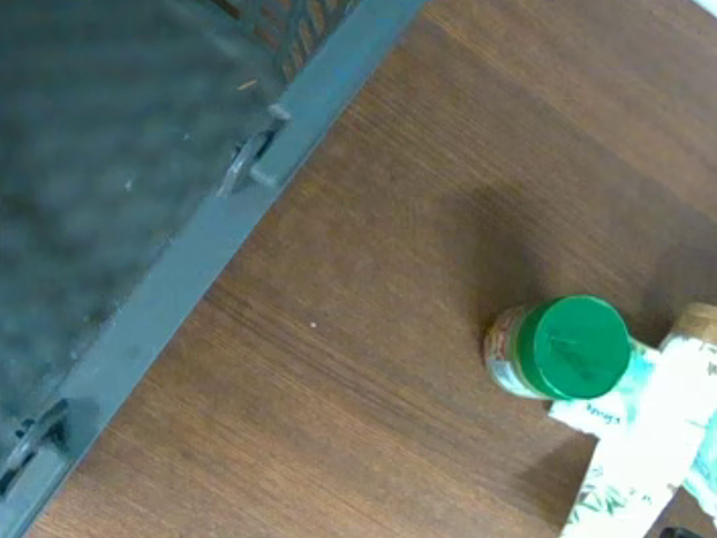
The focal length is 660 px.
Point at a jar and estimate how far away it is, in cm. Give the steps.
Location: (559, 346)
Opposite edges: (484, 347), (630, 347)
Size in pixels = 630 - 484 = 146 px
Actual size: about 9.5 cm
Distance from the camera = focal length * actual size / size in pixels = 660 * 9.5 / 146 = 42.9 cm
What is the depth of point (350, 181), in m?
0.475
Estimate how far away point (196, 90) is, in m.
0.432
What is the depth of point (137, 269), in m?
0.422
